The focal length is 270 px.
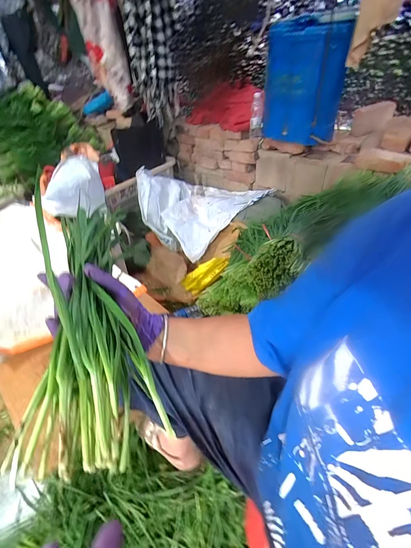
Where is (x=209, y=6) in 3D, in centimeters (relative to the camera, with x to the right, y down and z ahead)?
(2.3, -143.8, 143.9)

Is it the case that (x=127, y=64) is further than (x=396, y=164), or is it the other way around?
(x=127, y=64)

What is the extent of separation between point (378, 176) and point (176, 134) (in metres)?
1.235

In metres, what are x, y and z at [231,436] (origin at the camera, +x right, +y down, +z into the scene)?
(0.041, 0.253, 0.415)

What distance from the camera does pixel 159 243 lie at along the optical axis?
149.3 cm

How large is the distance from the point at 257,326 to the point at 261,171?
4.276 feet

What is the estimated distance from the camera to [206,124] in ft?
5.801

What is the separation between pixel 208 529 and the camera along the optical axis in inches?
23.15

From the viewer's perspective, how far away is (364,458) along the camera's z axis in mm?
191

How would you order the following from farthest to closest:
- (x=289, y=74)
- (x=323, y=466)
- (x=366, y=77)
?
(x=366, y=77) > (x=289, y=74) > (x=323, y=466)

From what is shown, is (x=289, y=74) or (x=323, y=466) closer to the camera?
(x=323, y=466)

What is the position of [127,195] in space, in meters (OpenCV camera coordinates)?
(-0.468, -0.470, 1.611)

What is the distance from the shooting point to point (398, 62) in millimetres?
1262

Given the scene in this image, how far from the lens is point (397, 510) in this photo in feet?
0.550

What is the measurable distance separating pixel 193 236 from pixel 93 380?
1.204 m

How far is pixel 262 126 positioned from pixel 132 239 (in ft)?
3.081

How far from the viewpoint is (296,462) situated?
273 mm

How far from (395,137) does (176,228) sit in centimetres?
104.8

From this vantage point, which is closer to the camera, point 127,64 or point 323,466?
point 323,466

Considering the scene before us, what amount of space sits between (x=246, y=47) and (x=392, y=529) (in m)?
2.096

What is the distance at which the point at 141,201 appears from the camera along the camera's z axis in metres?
1.432

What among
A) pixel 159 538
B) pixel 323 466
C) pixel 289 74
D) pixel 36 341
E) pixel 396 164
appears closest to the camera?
pixel 323 466

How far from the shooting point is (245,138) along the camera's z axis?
1.539 metres
